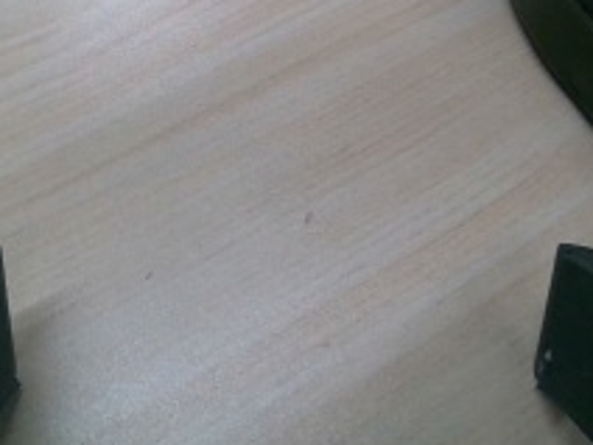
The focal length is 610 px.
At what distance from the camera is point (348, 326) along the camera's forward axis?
0.117 meters

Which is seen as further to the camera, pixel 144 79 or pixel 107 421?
pixel 144 79

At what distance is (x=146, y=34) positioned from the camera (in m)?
0.142

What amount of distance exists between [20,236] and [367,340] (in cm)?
7.1

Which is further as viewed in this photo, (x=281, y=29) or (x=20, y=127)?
(x=281, y=29)

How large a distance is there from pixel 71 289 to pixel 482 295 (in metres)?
0.080

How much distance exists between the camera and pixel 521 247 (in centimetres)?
13.0

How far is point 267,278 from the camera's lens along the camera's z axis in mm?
119

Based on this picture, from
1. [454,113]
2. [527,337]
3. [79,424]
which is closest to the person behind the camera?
[79,424]

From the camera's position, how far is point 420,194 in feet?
0.434

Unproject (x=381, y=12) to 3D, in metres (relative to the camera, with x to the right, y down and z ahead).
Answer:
(0.020, -0.051, 0.154)

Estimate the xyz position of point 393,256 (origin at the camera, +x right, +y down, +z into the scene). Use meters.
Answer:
(0.019, 0.007, 0.125)

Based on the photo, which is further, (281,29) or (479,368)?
(281,29)

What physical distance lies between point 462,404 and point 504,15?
98 mm

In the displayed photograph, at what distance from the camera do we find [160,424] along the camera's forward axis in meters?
0.104

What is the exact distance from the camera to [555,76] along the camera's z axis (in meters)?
0.153

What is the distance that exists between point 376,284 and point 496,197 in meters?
0.034

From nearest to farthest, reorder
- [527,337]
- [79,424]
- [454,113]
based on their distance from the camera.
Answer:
[79,424]
[527,337]
[454,113]

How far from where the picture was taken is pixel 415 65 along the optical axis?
148mm

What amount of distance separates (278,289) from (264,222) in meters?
0.015

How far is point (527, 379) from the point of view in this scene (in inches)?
4.64

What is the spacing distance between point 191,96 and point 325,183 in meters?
0.036

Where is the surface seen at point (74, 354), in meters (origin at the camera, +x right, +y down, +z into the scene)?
(-0.041, 0.024, 0.107)
